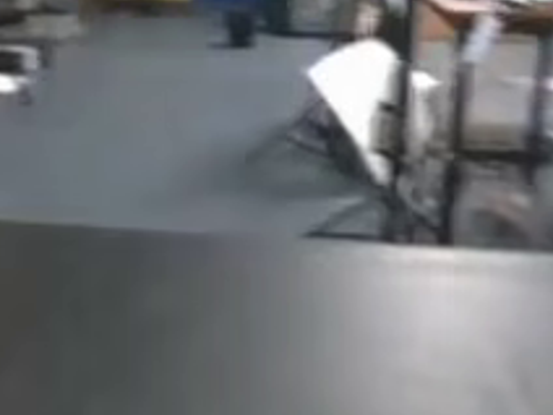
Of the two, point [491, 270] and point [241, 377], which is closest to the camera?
Point [241, 377]
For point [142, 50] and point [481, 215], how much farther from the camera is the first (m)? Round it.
2.7 metres
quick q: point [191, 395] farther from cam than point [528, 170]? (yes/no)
No
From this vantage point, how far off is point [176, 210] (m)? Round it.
3.0 metres
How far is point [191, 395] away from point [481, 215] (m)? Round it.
2.6 metres
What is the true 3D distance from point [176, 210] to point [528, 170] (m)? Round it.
1.4 metres
